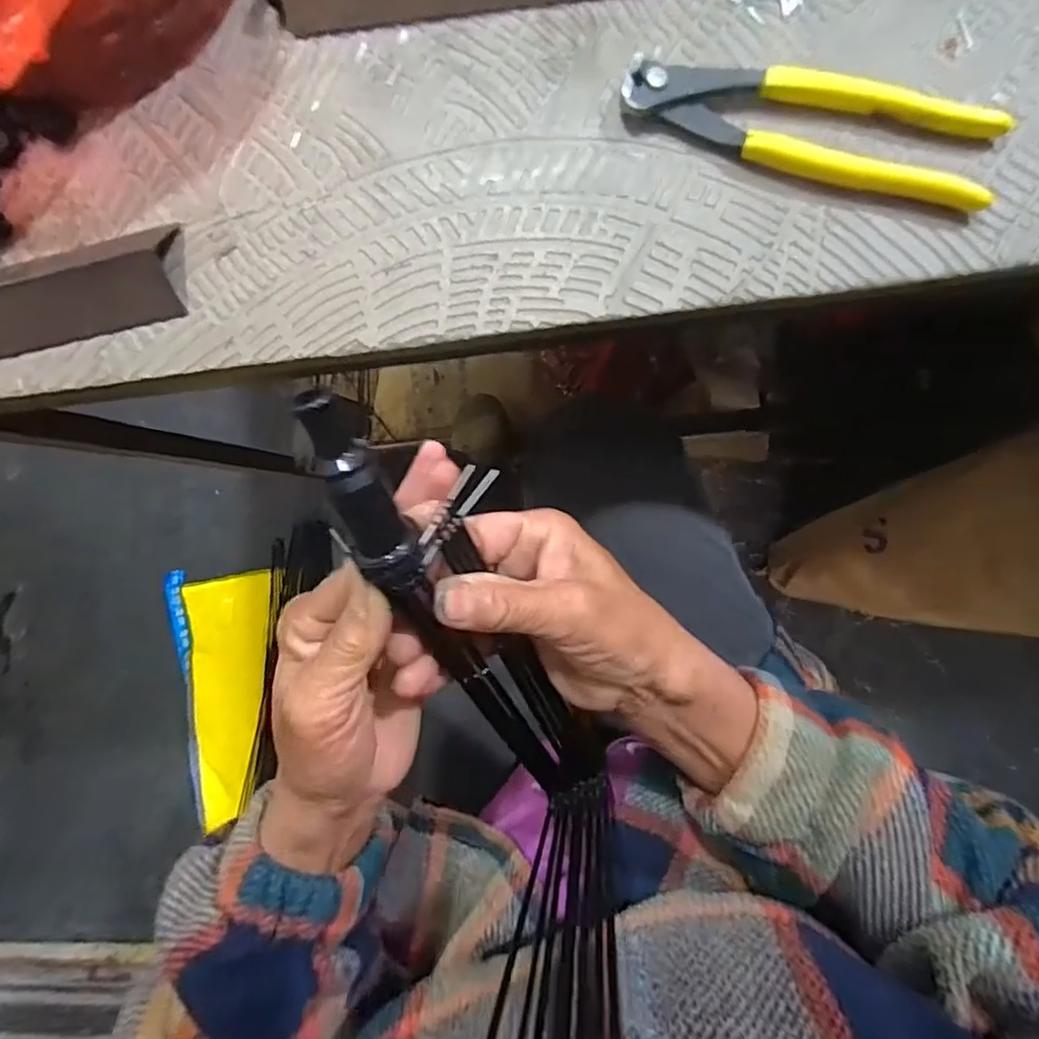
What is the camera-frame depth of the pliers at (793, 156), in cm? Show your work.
Opposite edges: (622, 112), (994, 195)
Actual size across the view ≈ 17.4 cm
Apparent size = √((994 − 622)² + (195 − 112)²) = 381 px
Focal length ≈ 610 px
Distance from the camera = focal length × actual size / apparent size = 610 × 17.4 / 381 = 27.9 cm
